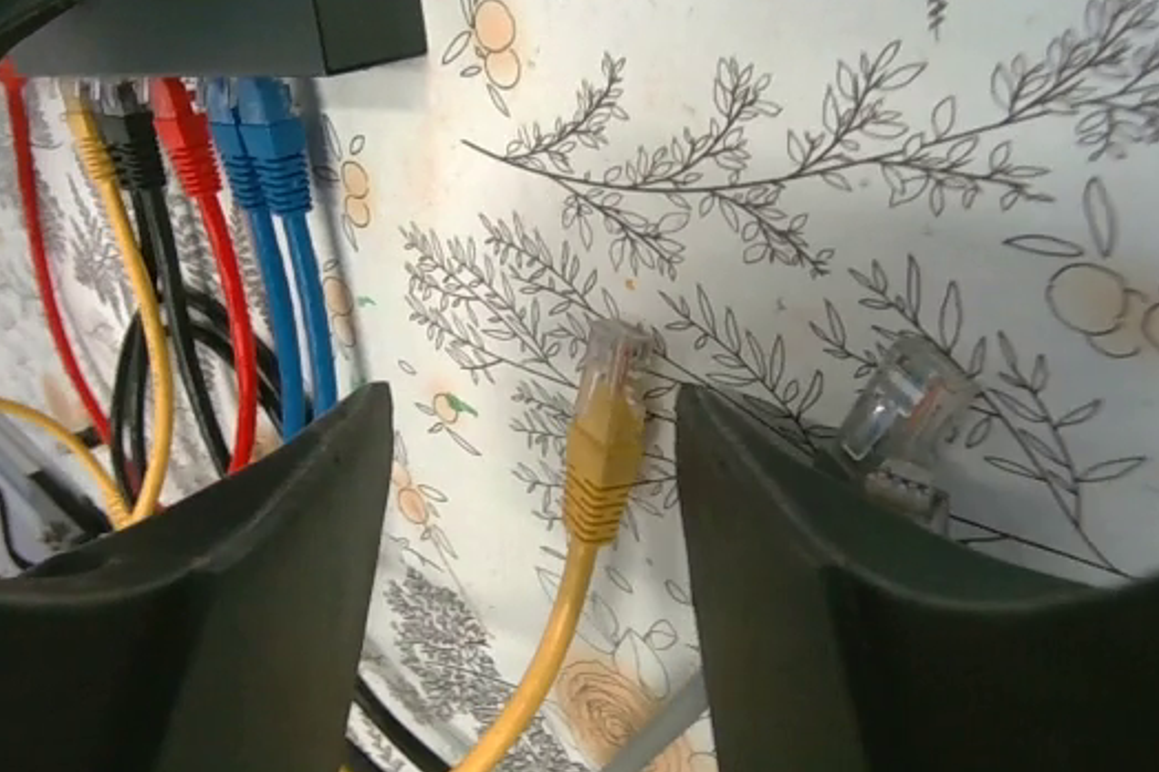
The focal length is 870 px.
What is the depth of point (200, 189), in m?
0.226
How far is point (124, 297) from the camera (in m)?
0.327
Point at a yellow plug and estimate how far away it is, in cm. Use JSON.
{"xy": [607, 430], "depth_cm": 16.0}
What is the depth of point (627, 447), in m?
0.163
